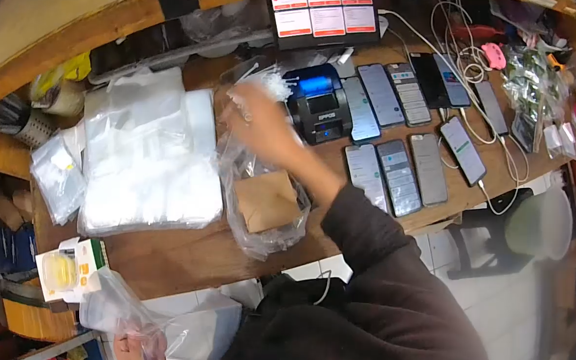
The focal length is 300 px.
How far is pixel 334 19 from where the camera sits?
1.973 feet

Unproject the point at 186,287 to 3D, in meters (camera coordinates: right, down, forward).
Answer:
(-0.208, 0.224, 0.575)

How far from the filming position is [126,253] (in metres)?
0.580

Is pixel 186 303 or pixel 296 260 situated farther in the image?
pixel 296 260

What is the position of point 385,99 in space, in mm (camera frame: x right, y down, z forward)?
(237, -191, 680)

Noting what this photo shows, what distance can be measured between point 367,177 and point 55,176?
28.16 inches

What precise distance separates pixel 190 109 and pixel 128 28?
1.055 ft

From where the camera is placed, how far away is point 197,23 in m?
0.605

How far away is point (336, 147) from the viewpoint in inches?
25.27

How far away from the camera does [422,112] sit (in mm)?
684

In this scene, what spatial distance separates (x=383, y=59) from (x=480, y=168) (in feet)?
1.212

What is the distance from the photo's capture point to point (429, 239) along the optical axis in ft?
4.656

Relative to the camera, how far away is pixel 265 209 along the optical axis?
0.538m

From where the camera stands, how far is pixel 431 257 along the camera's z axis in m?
1.375

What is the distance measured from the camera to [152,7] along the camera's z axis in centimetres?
28.6

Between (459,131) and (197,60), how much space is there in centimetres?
67.8

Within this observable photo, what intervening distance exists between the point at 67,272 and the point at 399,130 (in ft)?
2.589

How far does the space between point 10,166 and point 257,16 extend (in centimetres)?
74.2

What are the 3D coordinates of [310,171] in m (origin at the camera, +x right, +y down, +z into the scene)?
(0.031, -0.011, 0.404)
